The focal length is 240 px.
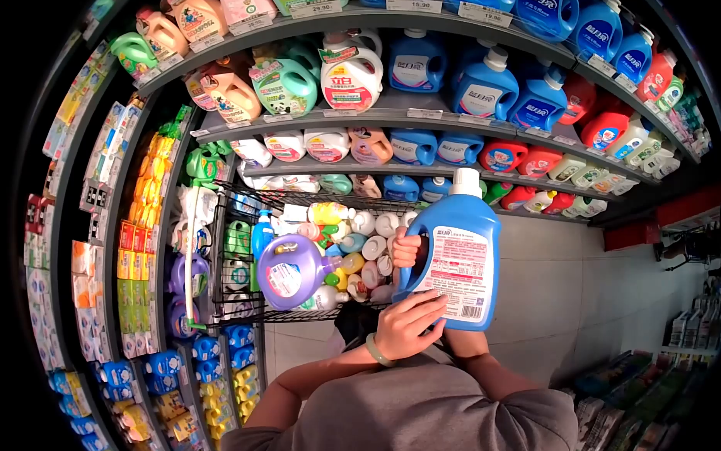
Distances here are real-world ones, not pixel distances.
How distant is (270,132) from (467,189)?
2.806ft

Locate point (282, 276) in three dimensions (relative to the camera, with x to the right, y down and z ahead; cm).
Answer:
(-26.2, 16.9, 75.8)

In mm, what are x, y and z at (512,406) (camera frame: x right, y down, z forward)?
(167, 206, 167)

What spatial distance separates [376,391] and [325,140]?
0.934 meters

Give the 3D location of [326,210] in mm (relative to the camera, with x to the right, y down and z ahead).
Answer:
(-118, -51, 818)

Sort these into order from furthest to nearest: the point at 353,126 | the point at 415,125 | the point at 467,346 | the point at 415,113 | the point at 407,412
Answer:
the point at 353,126 → the point at 415,125 → the point at 415,113 → the point at 467,346 → the point at 407,412

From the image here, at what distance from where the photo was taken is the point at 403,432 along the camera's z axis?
0.563 ft

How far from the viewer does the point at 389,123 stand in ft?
2.491

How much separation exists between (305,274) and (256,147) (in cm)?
62.6

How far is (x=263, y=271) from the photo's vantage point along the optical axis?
76.5cm

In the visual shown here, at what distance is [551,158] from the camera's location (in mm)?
788

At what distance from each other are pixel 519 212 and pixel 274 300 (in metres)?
1.597

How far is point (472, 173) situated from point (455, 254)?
14.8cm

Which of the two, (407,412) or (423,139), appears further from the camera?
(423,139)

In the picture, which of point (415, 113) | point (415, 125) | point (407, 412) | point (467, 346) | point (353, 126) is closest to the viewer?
point (407, 412)

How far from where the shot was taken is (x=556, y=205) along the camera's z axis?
1.194 metres

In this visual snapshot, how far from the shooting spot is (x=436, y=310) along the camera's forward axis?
32.1 cm

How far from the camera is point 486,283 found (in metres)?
0.322

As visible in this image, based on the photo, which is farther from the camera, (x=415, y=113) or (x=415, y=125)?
(x=415, y=125)

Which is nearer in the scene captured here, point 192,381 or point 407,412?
point 407,412

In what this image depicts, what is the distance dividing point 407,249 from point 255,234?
0.664m

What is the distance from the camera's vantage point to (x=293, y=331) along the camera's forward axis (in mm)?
1515

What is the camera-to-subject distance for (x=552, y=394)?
150mm
